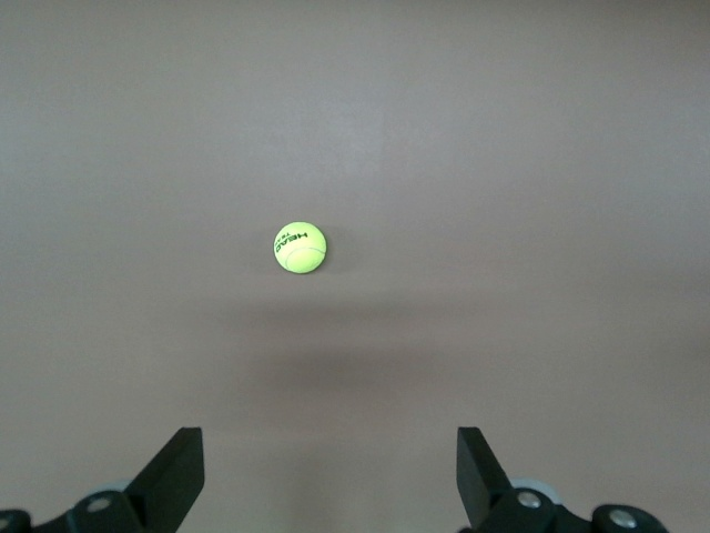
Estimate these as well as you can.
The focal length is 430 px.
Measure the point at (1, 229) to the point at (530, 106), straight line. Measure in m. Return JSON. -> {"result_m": 0.736}
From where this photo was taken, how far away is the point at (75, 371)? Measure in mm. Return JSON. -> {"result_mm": 615}
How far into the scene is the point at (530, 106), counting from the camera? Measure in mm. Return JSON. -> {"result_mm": 567}
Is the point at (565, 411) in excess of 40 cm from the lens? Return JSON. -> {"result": true}
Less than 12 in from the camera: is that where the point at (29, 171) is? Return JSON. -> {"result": false}
